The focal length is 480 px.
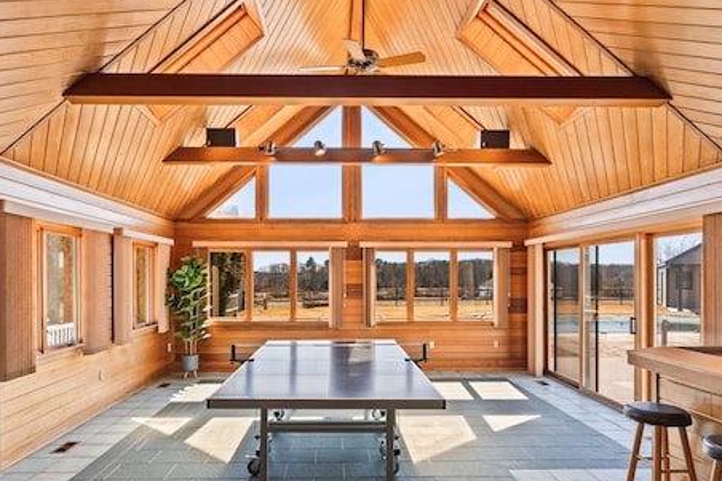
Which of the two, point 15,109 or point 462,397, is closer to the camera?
point 15,109

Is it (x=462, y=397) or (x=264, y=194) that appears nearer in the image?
(x=462, y=397)

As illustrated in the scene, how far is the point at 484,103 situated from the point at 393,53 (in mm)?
2747

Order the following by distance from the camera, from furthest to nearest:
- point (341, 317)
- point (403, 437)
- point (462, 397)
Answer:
1. point (341, 317)
2. point (462, 397)
3. point (403, 437)

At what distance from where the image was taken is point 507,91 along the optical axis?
382 cm

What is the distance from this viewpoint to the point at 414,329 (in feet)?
24.6

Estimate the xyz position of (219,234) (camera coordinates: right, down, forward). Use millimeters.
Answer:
(-2243, -86, 7456)

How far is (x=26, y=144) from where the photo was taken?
376cm

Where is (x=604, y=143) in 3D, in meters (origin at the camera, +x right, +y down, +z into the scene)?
(2.39, -0.94, 4.88)

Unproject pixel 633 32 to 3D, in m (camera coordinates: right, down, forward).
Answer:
(1.84, -1.39, 3.43)

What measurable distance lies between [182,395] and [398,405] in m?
4.08

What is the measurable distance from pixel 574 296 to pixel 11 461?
6466 mm

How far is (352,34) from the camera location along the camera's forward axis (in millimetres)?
6128

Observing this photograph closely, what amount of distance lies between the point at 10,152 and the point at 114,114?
40.3 inches

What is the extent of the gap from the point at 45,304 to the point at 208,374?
10.5 ft

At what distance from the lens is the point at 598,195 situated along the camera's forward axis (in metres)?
5.68

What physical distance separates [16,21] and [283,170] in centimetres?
493

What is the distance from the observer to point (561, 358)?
22.5 feet

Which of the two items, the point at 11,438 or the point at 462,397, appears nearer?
the point at 11,438

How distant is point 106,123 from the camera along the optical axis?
447cm

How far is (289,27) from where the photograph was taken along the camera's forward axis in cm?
518

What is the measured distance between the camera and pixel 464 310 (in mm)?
7648

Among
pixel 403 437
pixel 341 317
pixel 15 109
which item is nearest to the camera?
pixel 15 109
